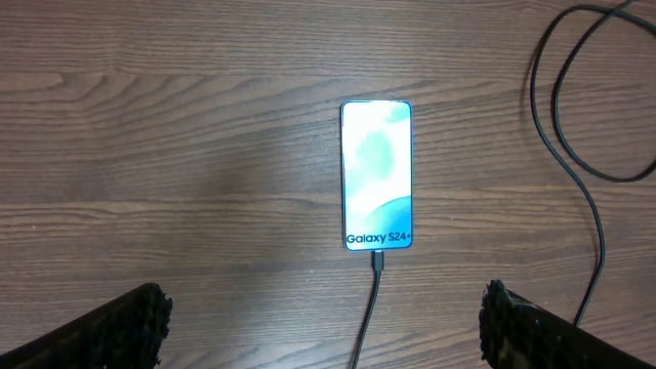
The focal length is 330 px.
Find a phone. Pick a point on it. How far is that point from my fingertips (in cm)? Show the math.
Where the fingertips would meet: pixel (325, 302), depth ≈ 9.5 cm
Phone: pixel (376, 121), depth ≈ 34.6 cm
Ahead = object depth - fingertip depth = 34.6 - 9.5 = 25.1 cm
Right of the fingertips ≈ 5.0 cm
Down from the fingertips ≈ -10.0 cm
Distance = sqrt(ahead^2 + right^2 + down^2) = sqrt(25.1^2 + 5.0^2 + (-10.0)^2) = 27.5 cm
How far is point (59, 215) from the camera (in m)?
0.321
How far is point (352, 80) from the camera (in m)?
0.350
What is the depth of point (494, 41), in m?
0.369
